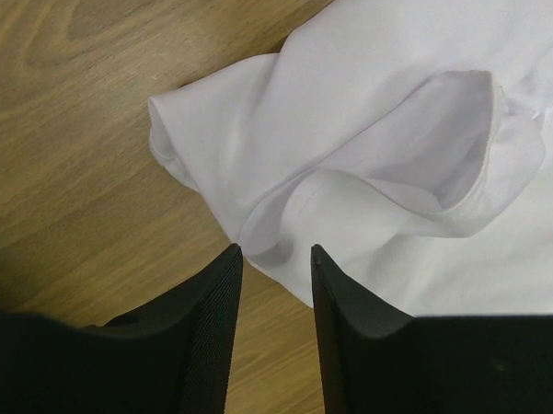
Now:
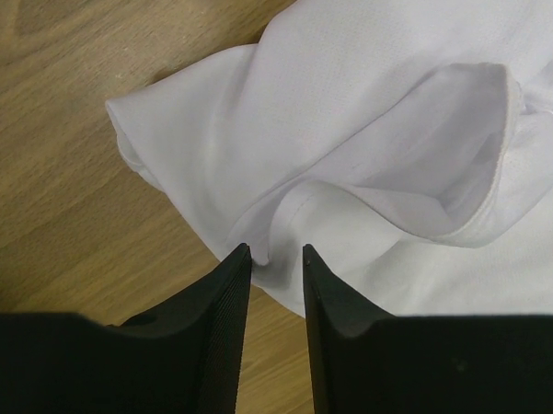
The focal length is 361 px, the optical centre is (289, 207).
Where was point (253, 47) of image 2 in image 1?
[275, 56]
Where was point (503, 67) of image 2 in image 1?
[489, 74]
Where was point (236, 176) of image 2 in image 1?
[257, 167]
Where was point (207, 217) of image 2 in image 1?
[229, 204]
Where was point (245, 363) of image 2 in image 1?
[250, 356]
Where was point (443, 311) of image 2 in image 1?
[439, 304]
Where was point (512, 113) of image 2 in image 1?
[498, 110]
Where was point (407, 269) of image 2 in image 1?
[405, 262]
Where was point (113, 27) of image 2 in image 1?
[153, 34]
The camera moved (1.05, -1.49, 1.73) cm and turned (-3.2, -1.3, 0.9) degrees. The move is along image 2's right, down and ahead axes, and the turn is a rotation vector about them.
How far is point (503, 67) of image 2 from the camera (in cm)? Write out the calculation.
Same point in image 1: (489, 74)
Lens distortion: small
With the camera's turn undone = (489, 74) rotated by (3.2, 1.3, -0.9) degrees = (502, 45)
Parallax in y = 45 − 67 = -22 px
Pixels from centre = 45 − 207 = -162 px
Depth = (focal length × move down − pixels from centre × move ahead) / parallax = (361 × (-1.49) − (-162) × 1.73) / (-22) = (-537.89 − (-280.26)) / (-22) = -257.63 / (-22) = 11.7 cm
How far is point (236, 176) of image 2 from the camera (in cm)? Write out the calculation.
Same point in image 1: (257, 167)
Lens distortion: small
With the camera's turn undone = (257, 167) rotated by (3.2, 1.3, -0.9) degrees = (264, 147)
Parallax in y = 147 − 176 = -29 px
Pixels from centre = 147 − 207 = -60 px
Depth = (focal length × move down − pixels from centre × move ahead) / parallax = (361 × (-1.49) − (-60) × 1.73) / (-29) = (-537.89 − (-103.8)) / (-29) = -434.09 / (-29) = 15.0 cm
